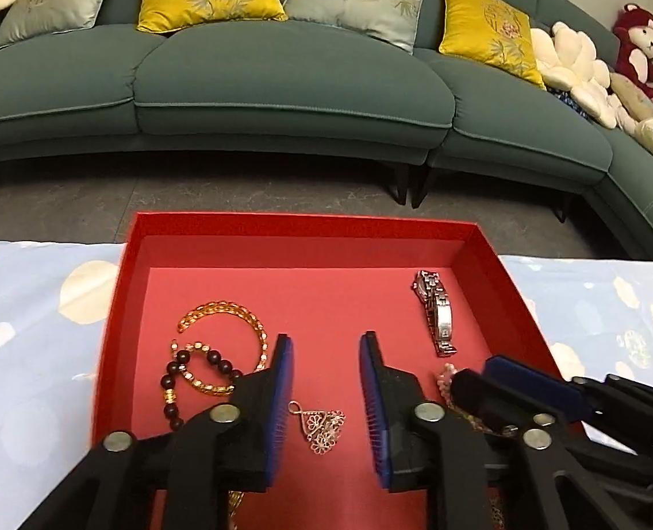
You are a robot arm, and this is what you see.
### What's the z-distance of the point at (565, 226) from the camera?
Approximately 1.141 m.

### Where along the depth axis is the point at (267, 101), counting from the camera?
Approximately 0.629 m.

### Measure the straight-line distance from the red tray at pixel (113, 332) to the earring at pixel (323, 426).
Approximately 0.118 m.

